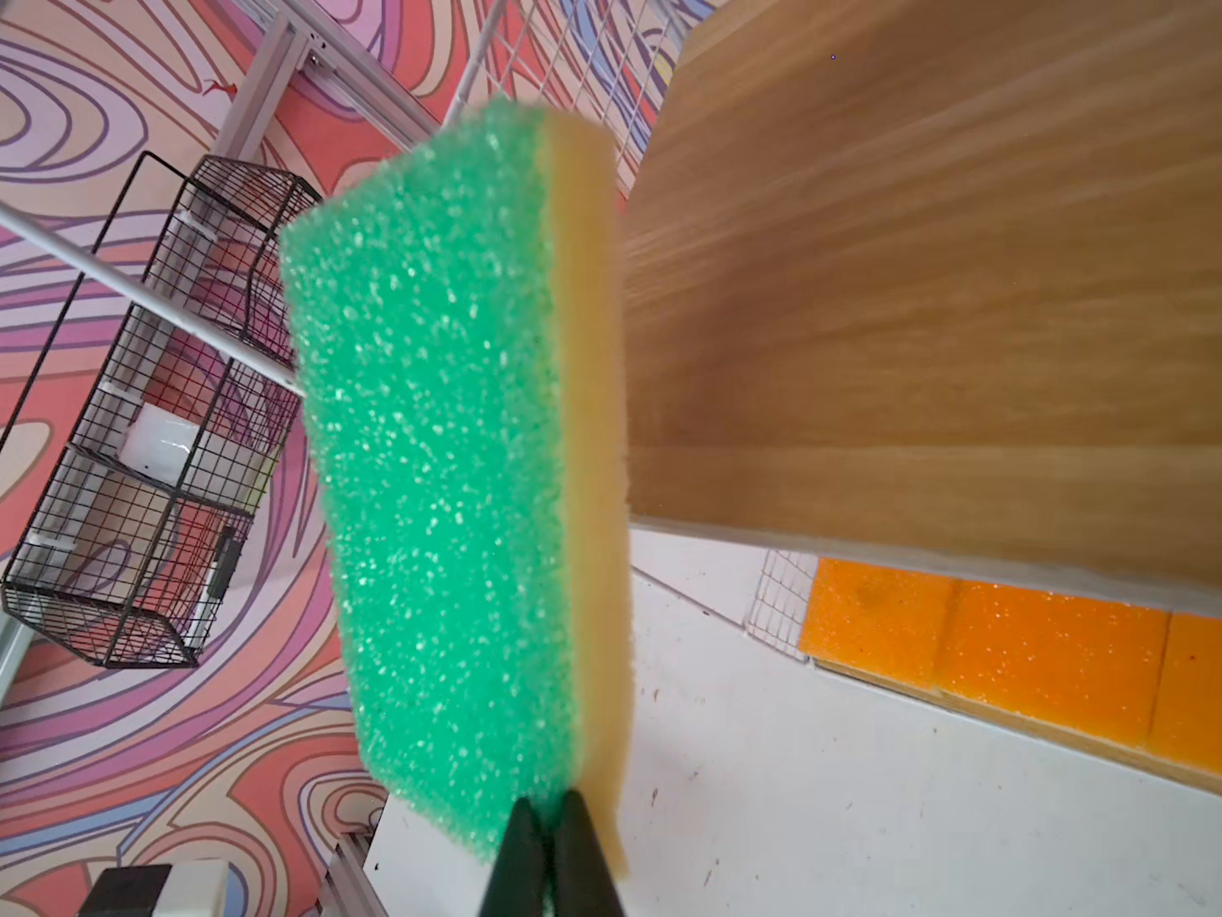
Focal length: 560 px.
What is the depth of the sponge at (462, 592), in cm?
8.5
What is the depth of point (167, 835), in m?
0.57
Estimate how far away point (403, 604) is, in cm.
10.7
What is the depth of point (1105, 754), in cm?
23.7
